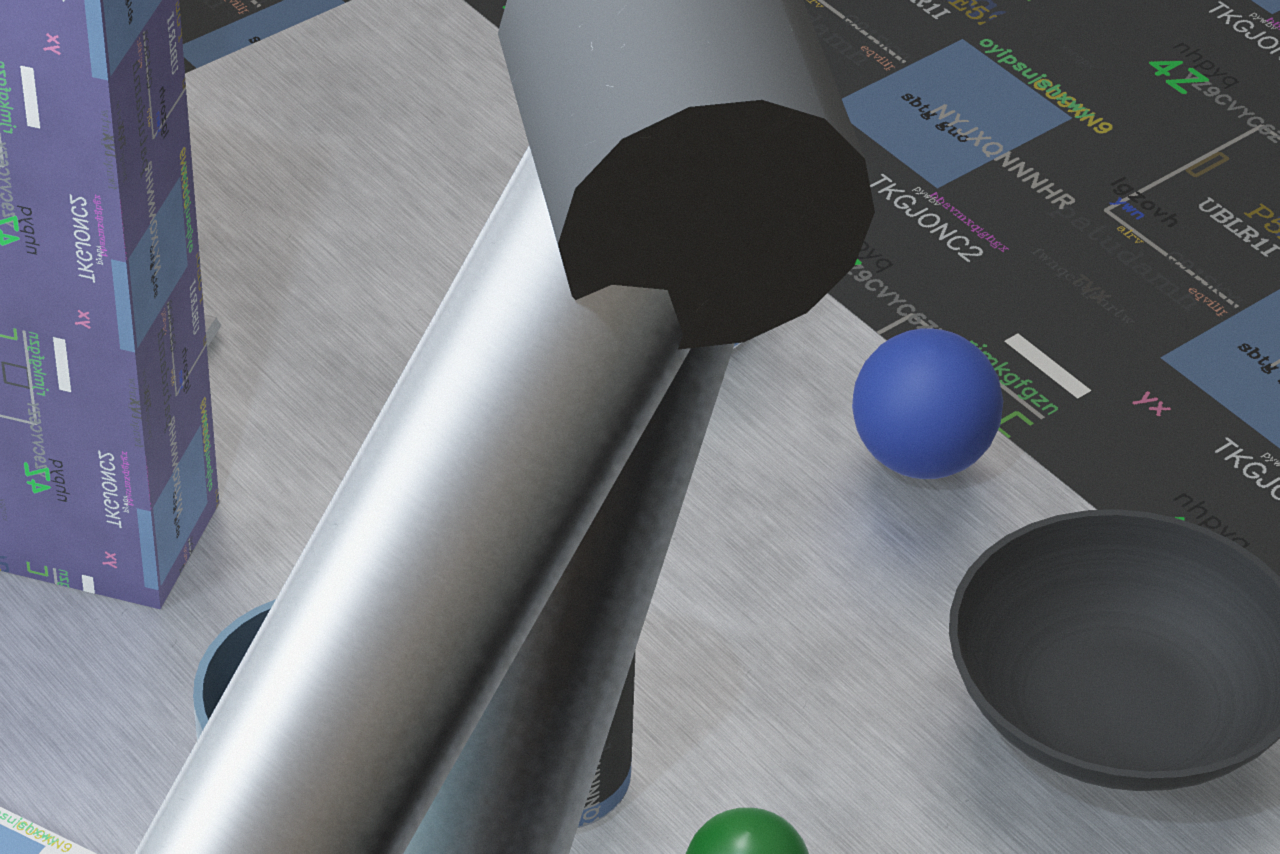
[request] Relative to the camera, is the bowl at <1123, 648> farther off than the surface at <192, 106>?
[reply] no
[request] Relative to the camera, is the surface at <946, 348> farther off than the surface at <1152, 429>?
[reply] no
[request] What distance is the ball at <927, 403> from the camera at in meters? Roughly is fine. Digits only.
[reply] 1.3
